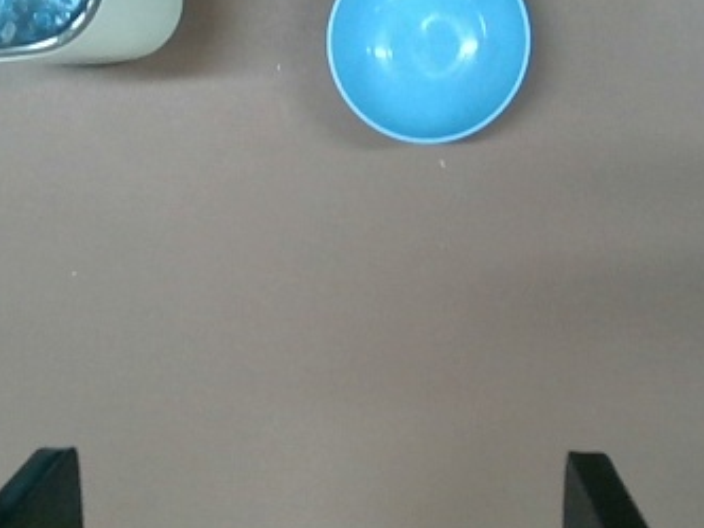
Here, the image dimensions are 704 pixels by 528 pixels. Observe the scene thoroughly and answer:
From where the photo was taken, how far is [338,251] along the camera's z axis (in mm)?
625

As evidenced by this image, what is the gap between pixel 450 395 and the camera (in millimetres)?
641

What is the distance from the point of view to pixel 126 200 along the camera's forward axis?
62.9 cm

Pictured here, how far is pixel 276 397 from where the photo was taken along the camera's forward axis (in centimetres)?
65.3

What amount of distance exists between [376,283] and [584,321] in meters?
0.16

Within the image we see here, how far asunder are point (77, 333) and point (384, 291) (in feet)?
0.80

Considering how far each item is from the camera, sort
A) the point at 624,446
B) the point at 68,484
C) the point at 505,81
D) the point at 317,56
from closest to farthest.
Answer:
the point at 68,484 < the point at 505,81 < the point at 317,56 < the point at 624,446

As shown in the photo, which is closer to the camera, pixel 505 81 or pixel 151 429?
pixel 505 81

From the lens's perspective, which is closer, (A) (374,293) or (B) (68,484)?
(B) (68,484)

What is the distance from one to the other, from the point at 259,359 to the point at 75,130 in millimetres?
224

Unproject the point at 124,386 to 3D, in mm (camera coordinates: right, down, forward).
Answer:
(-179, 96, 661)

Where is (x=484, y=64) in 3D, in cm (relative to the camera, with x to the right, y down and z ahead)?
(9.3, -14.0, 56.3)

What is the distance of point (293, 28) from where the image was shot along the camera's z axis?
59.4cm

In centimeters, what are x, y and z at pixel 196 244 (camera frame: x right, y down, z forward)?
(-11.9, -1.5, 63.2)

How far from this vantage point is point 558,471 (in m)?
0.65

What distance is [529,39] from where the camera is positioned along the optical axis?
0.54 m

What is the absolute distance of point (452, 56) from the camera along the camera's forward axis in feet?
1.87

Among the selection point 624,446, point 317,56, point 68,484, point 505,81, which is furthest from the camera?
point 624,446

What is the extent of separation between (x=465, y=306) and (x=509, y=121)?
142 mm

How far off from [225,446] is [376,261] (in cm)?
19.1

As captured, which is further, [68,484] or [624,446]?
[624,446]

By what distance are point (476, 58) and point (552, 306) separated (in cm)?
19.5

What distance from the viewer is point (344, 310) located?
2.080 feet
